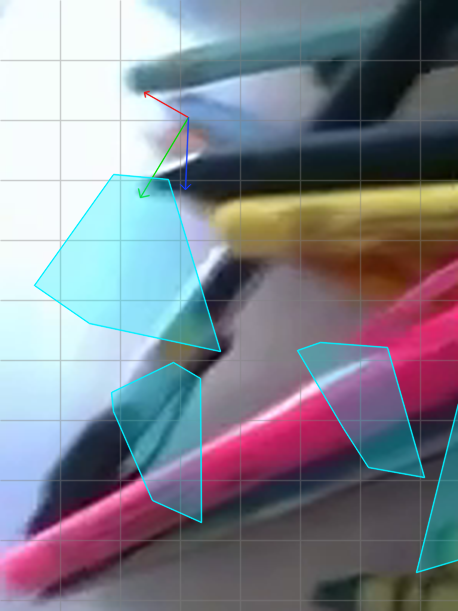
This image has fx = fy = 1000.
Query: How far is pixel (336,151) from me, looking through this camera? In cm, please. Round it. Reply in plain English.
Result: The z-distance from the camera to pixel (336,151) is 16 cm.
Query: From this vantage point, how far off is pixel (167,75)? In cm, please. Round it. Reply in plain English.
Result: Pixel (167,75) is at a depth of 21 cm.
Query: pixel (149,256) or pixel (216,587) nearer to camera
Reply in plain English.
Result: Of pixel (149,256) and pixel (216,587), the lower depth value goes to pixel (216,587).
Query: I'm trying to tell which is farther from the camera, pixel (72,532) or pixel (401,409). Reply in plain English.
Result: Checking pixel (72,532) against pixel (401,409), the farther from the camera turns out to be pixel (72,532).
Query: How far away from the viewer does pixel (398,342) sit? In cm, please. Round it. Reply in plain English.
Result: Pixel (398,342) lies at roughly 14 cm from the camera.
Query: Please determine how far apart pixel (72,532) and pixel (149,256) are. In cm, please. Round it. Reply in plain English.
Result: Straight-line distance, pixel (72,532) to pixel (149,256): 6 cm.
